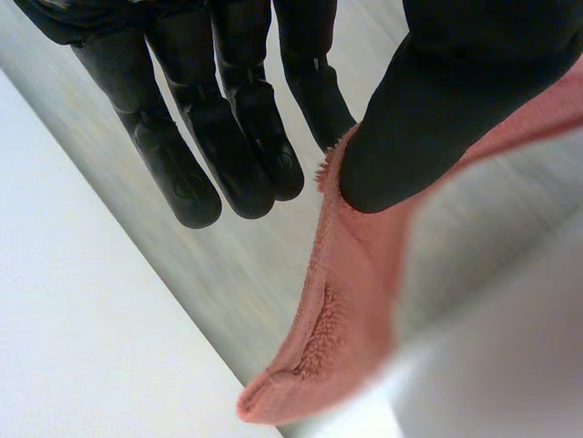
(1) How far off is the spot at column 85, row 363 from whoever took this picture (centimeters)? Roughly is fine. Digits only.
Solution: 46
(2) Compare the depth of the spot at column 87, row 101 and the spot at column 501, row 321. Which is farther?
Solution: spot at column 87, row 101
(3) What's the depth to the spot at column 78, row 205 (centimeters)? Roughly is fine. Digits only.
Solution: 60
